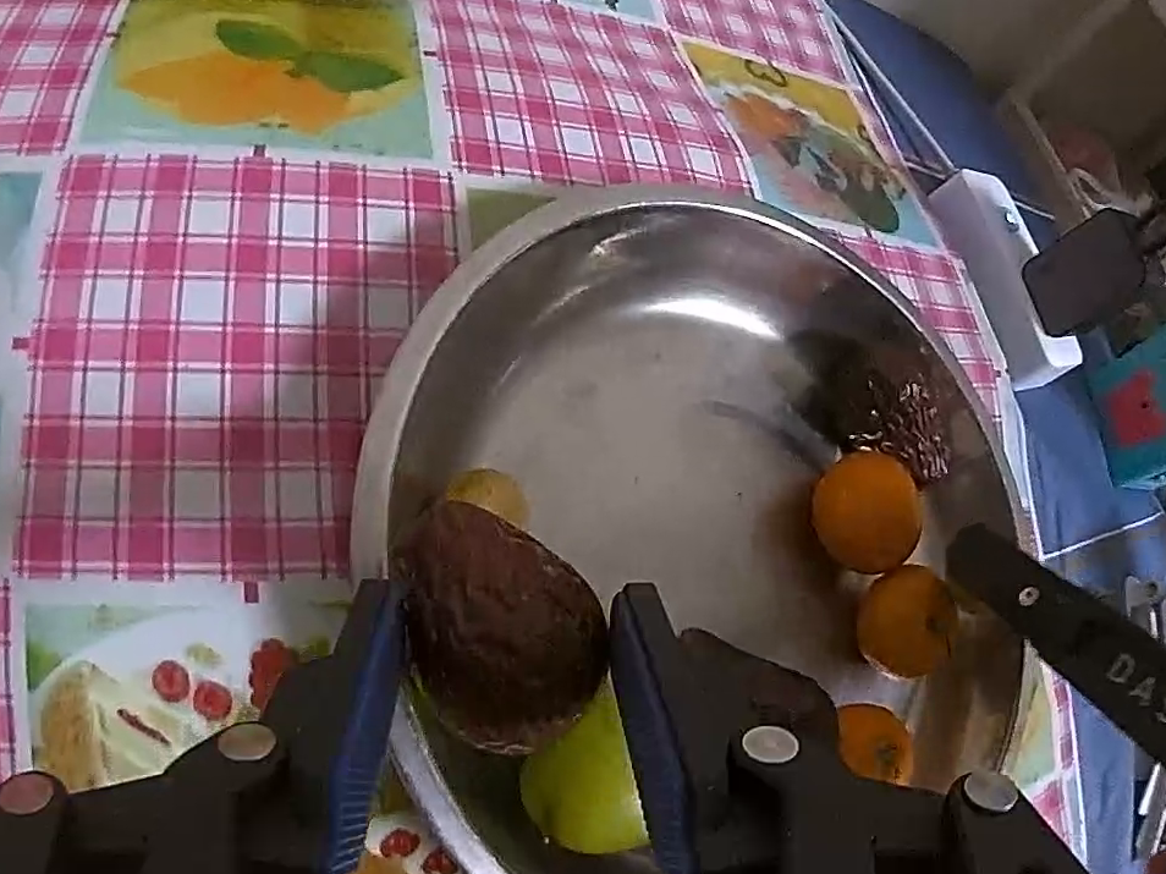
After spinning the image a full circle, would the dark scaly fruit at 884,394 lie left or right of centre?
[a] left [b] right
b

If someone blew on the dark scaly fruit at 884,394 from the side facing away from the middle of the photo, which way would it drift in the image, left or right?
[a] right [b] left
b

If pixels are streamed from the bottom row upward, does the dark scaly fruit at 884,394 arrive before the dark brown avocado?
[a] yes [b] no
b

